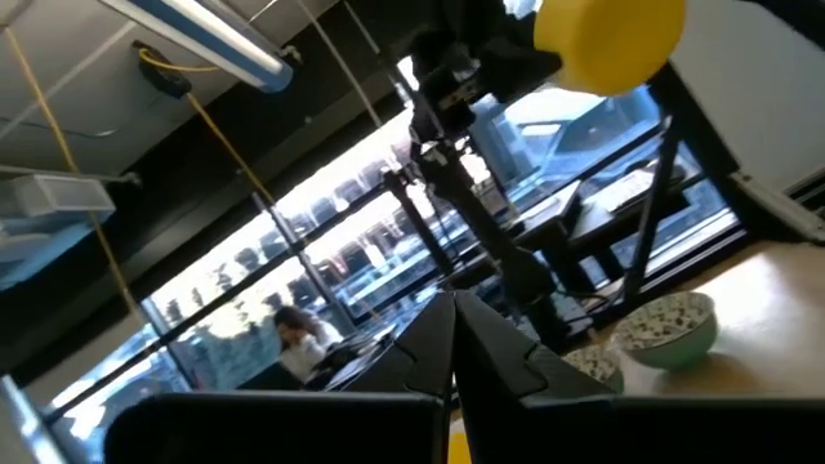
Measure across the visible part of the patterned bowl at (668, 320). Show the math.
Physical size ≈ 11.4 cm
Opposite edges: (622, 350), (714, 316)
Size in the image = √((714 − 622)² + (350 − 316)²) = 98 px
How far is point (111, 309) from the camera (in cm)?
356.3
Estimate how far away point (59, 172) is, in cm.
309.9
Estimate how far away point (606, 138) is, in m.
3.089
